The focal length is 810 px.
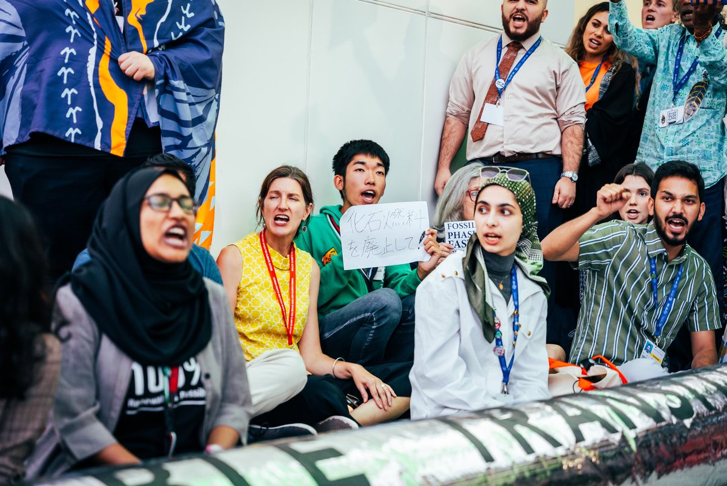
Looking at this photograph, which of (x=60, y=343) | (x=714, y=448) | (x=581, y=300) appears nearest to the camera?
(x=60, y=343)

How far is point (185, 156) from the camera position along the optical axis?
3115 millimetres

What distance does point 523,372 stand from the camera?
118 inches

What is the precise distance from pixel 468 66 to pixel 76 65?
281 cm

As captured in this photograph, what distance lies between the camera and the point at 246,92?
4.38 m

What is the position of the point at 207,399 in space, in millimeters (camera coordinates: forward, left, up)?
(2018, 391, -391)

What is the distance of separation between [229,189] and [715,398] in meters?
2.63

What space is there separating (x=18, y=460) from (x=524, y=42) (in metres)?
3.92

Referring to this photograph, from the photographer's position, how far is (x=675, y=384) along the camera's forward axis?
8.74ft

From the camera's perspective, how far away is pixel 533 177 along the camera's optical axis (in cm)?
465

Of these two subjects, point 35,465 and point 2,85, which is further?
point 2,85

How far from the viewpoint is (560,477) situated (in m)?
2.08

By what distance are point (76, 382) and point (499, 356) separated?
160cm

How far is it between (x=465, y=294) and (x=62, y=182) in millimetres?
1475

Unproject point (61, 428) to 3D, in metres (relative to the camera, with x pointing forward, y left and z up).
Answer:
(1.81, 0.68, -0.42)

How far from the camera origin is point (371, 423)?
10.9 ft

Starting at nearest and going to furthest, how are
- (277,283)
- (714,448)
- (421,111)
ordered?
(714,448) → (277,283) → (421,111)

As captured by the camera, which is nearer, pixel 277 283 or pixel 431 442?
pixel 431 442

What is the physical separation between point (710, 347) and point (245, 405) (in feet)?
8.95

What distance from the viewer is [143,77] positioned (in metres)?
2.90

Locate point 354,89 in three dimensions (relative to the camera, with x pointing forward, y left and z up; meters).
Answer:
(4.86, 0.06, 0.93)

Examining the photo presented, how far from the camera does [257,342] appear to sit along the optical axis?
129 inches

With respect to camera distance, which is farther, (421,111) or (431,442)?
(421,111)
